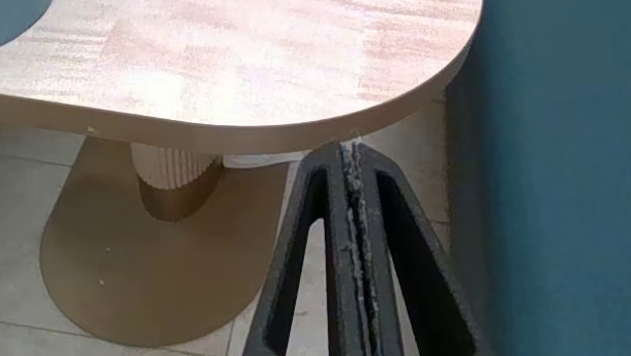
(1) Guess how far the surface at (52, 352) is from the lens. In centimetres, please. Digits only.
Solution: 91.6
(2) Range to the surface at (140, 33), in centimetres? Digits only.
Solution: 33.3
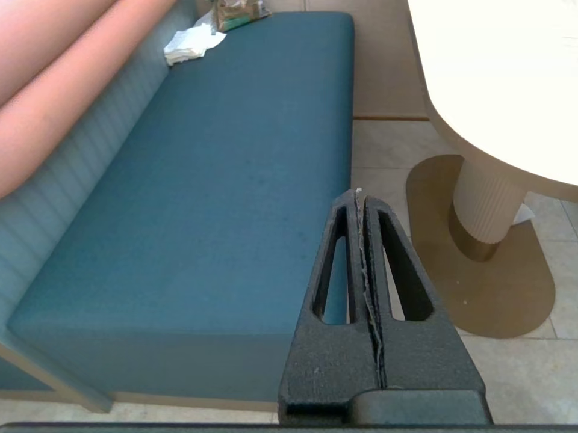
(3) Guess how far the surface at (548, 118) is from the lens. In centimetres, please. Digits only.
Solution: 37.6
(4) Range to the surface at (438, 178), in centimetres? Digits only.
Solution: 134.2
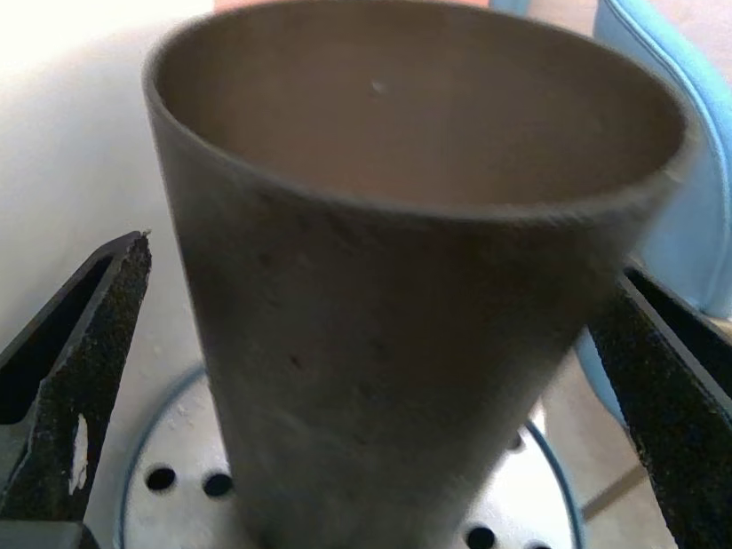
(5) Guess how far the surface at (638, 147) is from the lens. In centimetres, please. Digits only.
Solution: 9.7
(6) Range to the surface at (393, 173), in centimetres? Digits only.
Solution: 13.6
